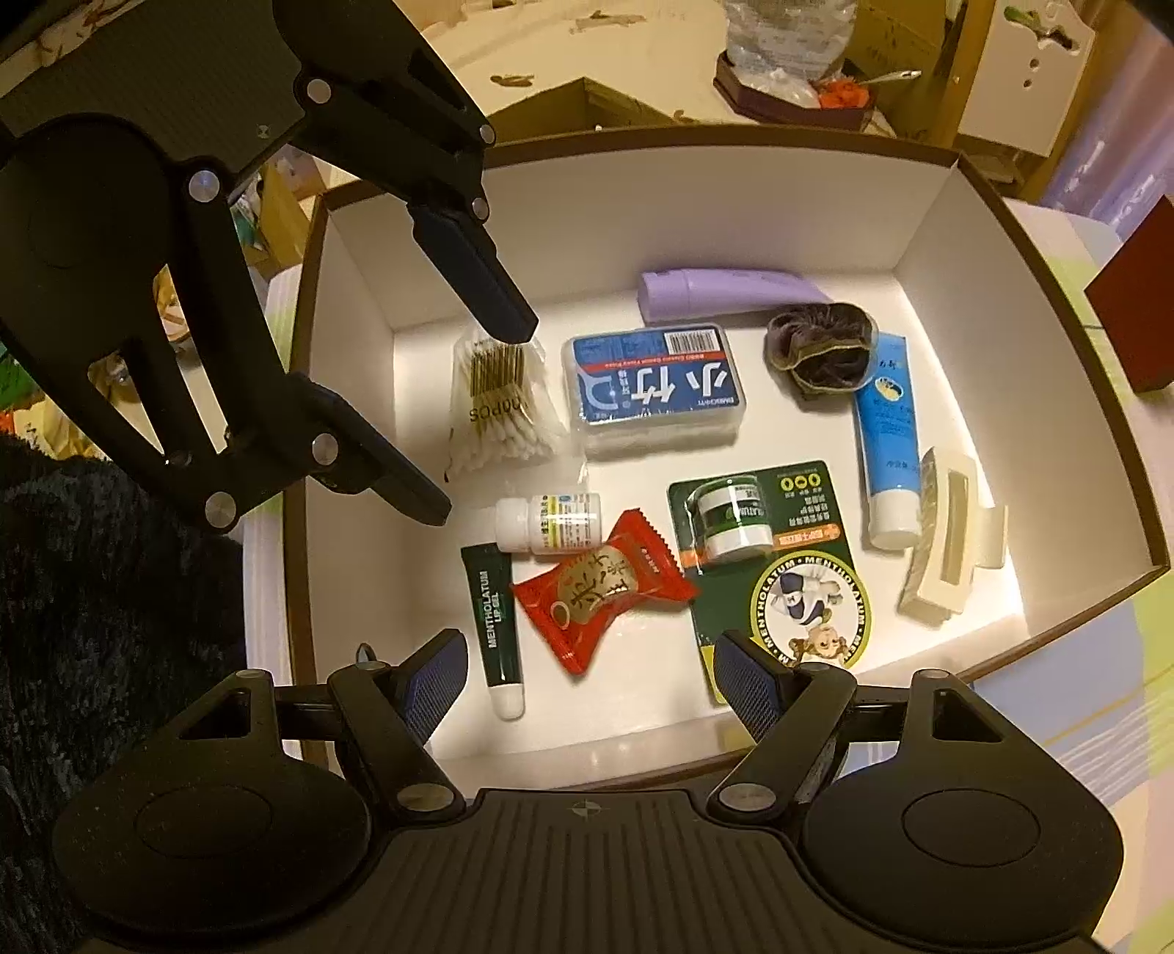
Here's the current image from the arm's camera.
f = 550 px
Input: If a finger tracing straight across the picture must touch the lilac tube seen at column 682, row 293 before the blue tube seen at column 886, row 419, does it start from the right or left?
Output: left
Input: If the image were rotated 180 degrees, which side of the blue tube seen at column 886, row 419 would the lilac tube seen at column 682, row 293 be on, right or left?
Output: right
